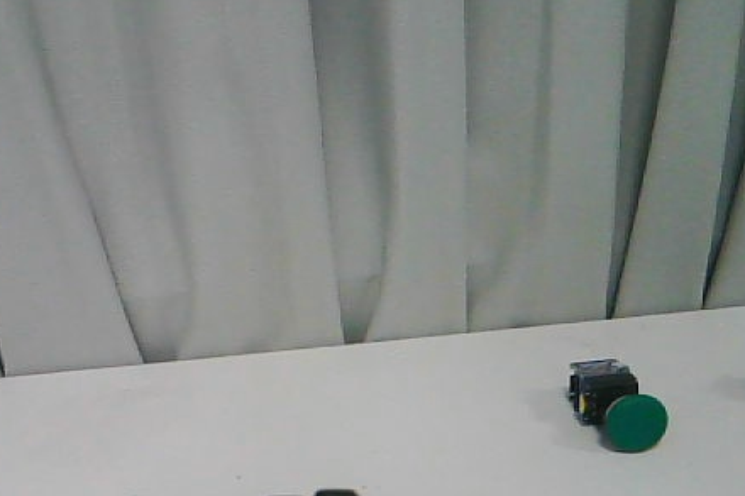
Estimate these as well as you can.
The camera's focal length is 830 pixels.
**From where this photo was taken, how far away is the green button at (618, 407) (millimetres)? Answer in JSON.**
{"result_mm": 514}

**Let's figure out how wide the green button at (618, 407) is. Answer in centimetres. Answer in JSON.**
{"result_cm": 3.6}

